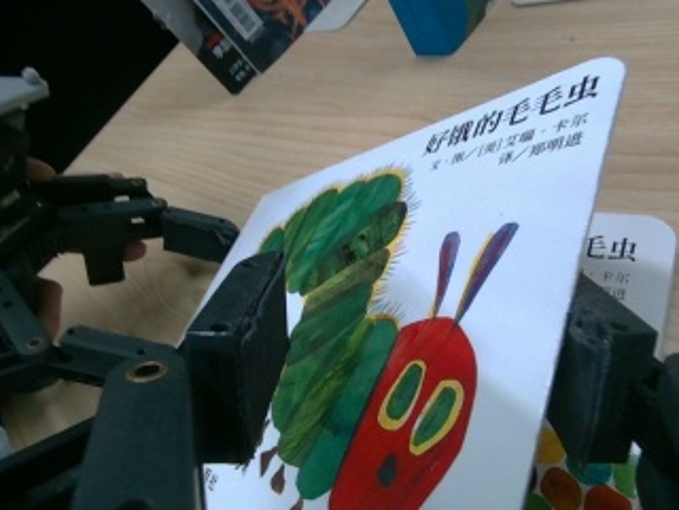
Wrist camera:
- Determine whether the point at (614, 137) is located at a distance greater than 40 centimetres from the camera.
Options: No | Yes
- No
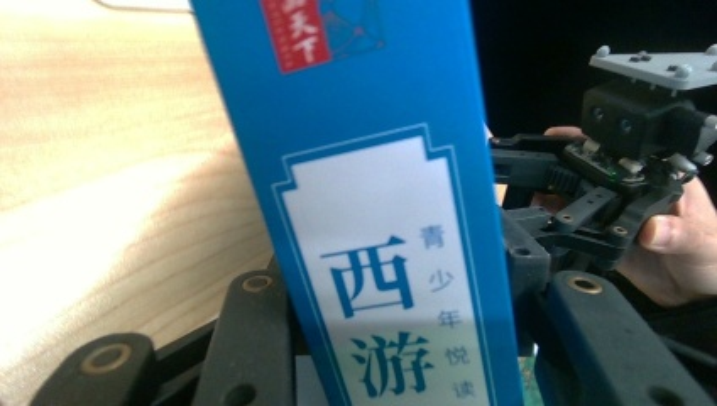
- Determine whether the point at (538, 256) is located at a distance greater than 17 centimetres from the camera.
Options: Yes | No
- No
